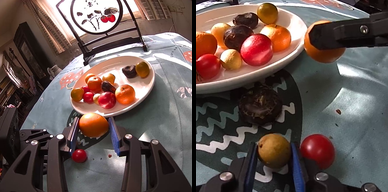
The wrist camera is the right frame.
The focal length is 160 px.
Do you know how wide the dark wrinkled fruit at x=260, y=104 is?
4.0 centimeters

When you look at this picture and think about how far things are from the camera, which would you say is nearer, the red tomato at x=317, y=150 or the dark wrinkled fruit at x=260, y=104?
the red tomato

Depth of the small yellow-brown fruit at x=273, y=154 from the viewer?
11.0 centimeters

